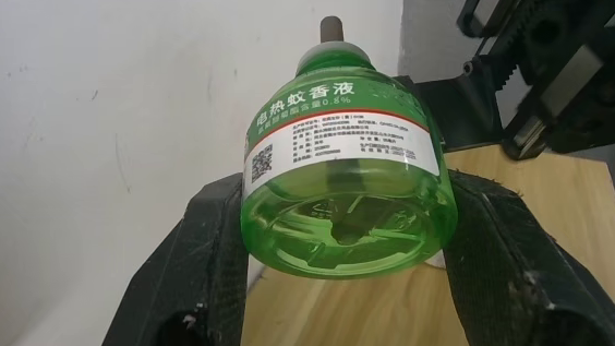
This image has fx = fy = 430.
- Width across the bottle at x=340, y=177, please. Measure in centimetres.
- 4.3 cm
